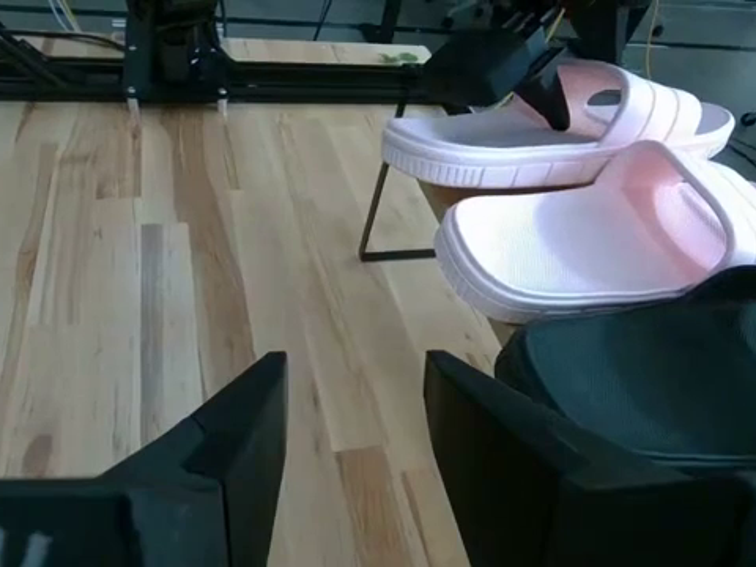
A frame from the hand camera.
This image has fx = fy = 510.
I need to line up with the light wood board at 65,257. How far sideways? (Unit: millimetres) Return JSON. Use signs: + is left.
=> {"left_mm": 232}
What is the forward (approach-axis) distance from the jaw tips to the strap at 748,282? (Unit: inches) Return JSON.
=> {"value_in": 5.0}
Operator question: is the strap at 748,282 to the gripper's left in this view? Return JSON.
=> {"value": false}
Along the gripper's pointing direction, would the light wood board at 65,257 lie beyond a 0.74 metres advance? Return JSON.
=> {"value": false}
